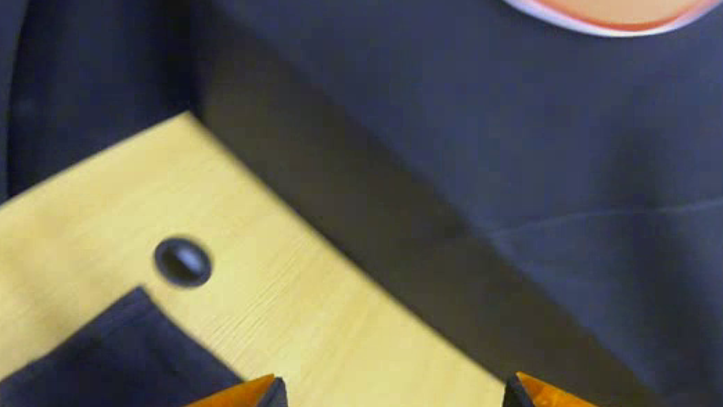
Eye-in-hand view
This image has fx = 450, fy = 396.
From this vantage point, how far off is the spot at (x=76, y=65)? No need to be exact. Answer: about 47 centimetres
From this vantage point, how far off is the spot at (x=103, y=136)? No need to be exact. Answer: about 53 centimetres
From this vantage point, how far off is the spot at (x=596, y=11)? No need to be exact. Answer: about 25 centimetres
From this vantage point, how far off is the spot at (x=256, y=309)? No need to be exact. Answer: about 42 centimetres
